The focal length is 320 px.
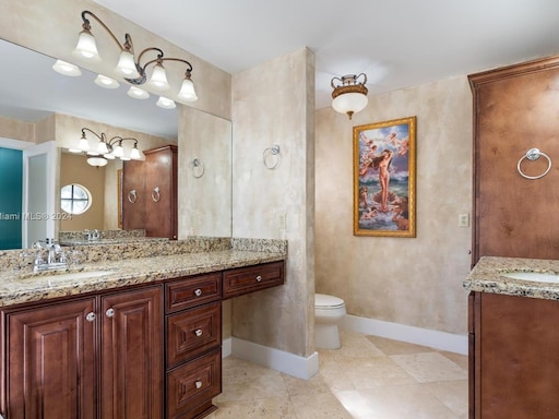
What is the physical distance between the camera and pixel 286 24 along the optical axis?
2.04 meters

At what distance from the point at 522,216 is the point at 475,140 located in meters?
0.58

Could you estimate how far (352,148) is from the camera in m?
3.35

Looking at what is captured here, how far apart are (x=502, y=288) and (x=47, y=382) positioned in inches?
69.8

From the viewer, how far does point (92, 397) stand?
131cm

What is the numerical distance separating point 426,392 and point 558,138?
71.2 inches

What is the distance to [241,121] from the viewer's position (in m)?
2.67

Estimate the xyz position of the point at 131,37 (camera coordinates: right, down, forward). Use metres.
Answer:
(-0.92, -1.07, 2.02)

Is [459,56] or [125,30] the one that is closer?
[125,30]

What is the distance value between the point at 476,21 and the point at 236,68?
1694mm

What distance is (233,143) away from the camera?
2.72 m

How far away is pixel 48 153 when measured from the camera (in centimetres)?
176

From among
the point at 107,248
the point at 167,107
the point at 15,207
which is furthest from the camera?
the point at 167,107

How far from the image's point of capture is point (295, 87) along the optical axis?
2.36 meters

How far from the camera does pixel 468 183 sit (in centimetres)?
273

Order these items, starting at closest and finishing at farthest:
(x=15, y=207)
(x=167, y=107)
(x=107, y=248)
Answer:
(x=15, y=207), (x=107, y=248), (x=167, y=107)

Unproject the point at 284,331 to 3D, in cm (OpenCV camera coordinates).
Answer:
(4, 93, 241)

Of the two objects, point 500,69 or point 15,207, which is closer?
point 15,207

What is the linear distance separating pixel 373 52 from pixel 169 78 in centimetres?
150

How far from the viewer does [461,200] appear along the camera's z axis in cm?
277

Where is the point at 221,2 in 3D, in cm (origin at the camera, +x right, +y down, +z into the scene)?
(-33, -117, 184)

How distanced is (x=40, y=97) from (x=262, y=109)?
55.7 inches

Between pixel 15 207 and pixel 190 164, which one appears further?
pixel 190 164
